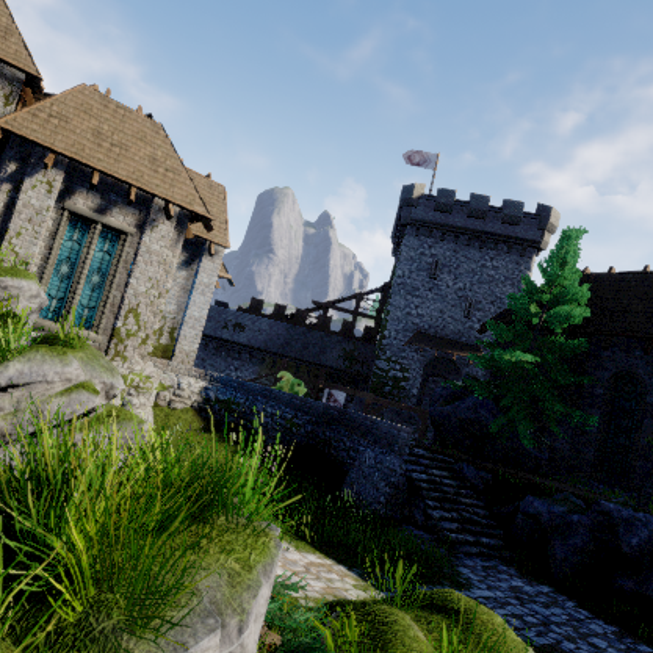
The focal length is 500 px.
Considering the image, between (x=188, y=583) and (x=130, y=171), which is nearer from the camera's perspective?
(x=188, y=583)

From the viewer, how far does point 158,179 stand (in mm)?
16396

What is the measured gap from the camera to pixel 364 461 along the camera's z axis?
1597cm

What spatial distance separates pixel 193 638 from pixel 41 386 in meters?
7.07

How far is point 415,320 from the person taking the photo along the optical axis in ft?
131

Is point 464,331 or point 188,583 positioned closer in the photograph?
point 188,583

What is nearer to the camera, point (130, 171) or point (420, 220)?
point (130, 171)

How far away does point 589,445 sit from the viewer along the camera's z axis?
68.1 feet

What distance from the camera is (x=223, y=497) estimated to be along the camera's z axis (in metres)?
4.05

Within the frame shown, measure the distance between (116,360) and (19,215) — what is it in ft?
17.4

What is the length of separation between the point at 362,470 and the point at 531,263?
29759mm

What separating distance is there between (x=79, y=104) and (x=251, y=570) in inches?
664

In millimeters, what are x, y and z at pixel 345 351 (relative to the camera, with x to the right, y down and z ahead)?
(1340, 1962, 41808)

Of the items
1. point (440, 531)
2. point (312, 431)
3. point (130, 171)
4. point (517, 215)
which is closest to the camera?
point (440, 531)

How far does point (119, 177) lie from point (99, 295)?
3832mm

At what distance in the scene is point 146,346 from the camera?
16600mm

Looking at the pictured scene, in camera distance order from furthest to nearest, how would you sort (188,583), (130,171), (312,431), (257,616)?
(312,431) > (130,171) > (257,616) > (188,583)

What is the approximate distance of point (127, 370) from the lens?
15.9 m

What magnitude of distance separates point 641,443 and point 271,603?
736 inches

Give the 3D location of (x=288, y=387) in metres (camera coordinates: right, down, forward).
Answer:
(-1.64, 2.47, 20.70)

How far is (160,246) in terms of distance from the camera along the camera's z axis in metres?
16.5

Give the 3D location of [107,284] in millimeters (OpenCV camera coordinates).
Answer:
(-7217, -1405, 15666)

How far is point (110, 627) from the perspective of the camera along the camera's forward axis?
254cm
